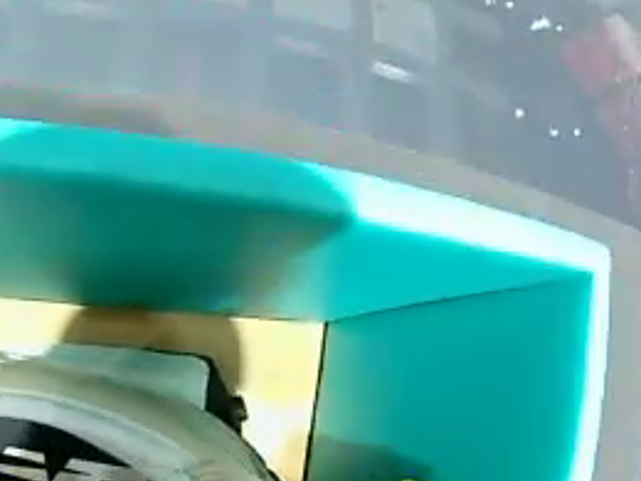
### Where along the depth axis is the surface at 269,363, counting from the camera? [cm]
20.1 cm.

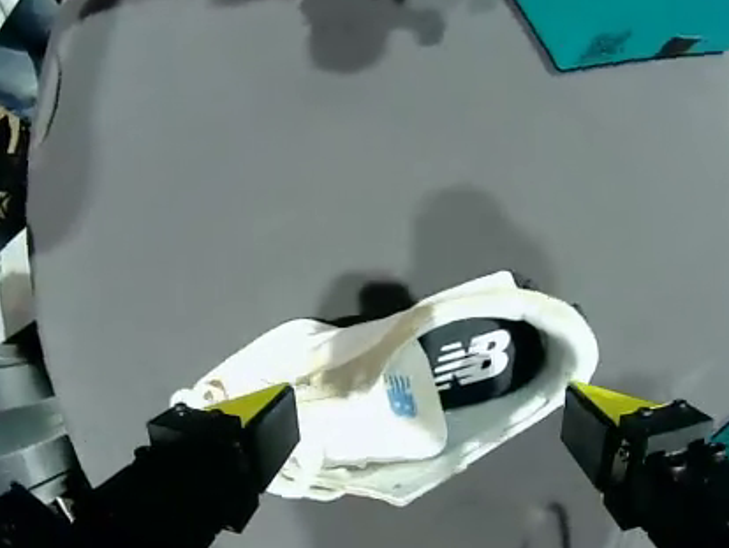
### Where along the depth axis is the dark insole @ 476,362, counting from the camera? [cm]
22.3 cm.

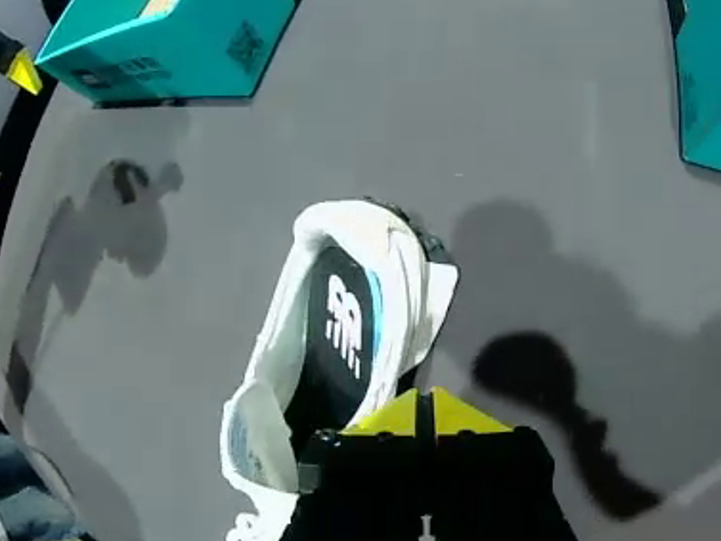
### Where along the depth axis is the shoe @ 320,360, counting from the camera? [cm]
25.5 cm.

